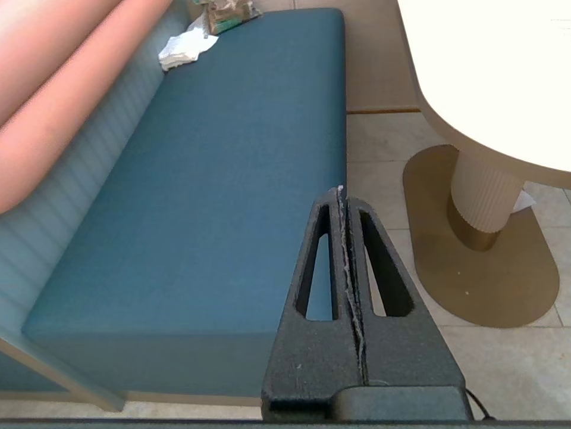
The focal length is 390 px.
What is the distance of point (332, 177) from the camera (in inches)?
28.85

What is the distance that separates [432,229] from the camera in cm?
118.4

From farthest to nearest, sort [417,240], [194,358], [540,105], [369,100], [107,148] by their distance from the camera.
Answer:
[369,100] > [417,240] > [107,148] > [194,358] > [540,105]

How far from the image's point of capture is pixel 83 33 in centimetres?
72.8

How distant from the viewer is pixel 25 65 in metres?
0.601

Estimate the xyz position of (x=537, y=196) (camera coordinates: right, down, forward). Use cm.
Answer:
(82.5, -5.9, 123.3)

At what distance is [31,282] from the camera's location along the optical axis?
0.625 meters

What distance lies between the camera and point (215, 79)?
105.6 centimetres

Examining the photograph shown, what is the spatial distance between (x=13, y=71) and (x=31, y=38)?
0.258 feet

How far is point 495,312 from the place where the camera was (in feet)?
3.224

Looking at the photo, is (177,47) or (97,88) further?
(177,47)

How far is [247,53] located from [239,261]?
74.2 centimetres

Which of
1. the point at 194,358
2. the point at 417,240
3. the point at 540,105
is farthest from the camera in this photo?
the point at 417,240

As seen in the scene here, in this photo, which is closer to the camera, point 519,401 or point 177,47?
point 519,401

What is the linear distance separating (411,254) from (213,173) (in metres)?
0.669

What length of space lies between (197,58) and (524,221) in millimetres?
1096

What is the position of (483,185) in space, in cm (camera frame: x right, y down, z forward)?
(50.1, -7.3, 96.0)

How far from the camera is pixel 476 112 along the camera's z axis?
0.366 m

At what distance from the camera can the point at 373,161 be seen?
1.443m

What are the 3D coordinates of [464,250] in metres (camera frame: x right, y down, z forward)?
(0.524, 0.105, 1.116)

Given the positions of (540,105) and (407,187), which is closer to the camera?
(540,105)

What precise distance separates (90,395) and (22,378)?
0.509 ft

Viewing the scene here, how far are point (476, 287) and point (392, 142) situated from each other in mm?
674
